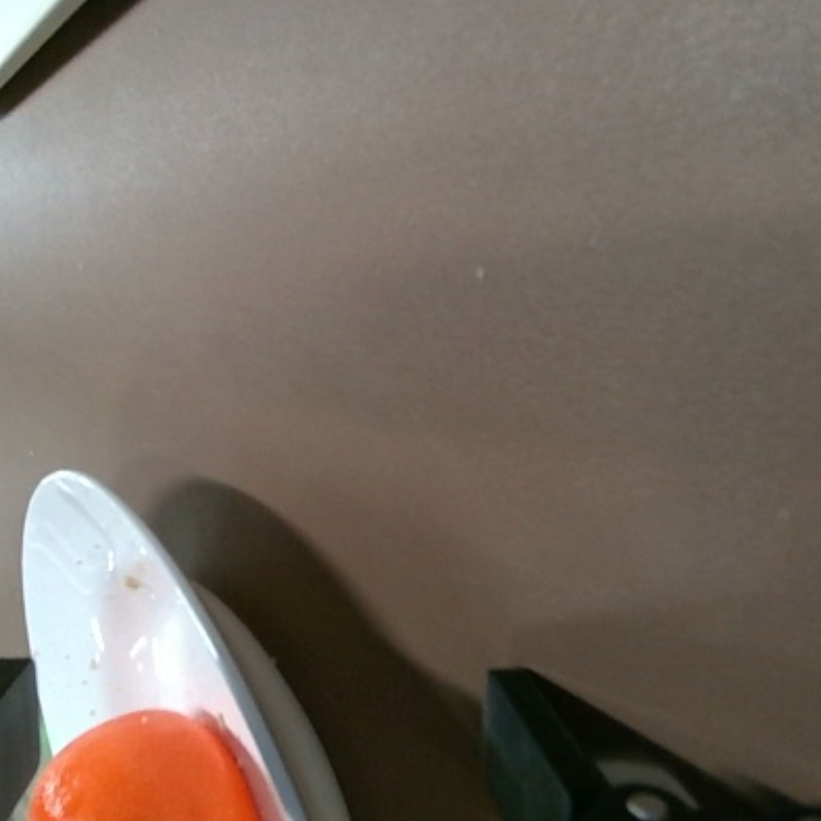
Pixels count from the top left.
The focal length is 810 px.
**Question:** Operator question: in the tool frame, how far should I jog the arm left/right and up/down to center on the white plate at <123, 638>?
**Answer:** 6.1 cm to the left / 4.3 cm down

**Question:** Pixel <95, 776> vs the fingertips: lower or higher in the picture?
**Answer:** lower

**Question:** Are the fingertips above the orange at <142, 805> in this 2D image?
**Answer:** yes

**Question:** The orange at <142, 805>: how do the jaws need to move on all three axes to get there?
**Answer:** 3.8 cm to the left / 5.6 cm down / 4.4 cm forward

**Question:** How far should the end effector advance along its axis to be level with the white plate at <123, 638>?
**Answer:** around 12.1 cm

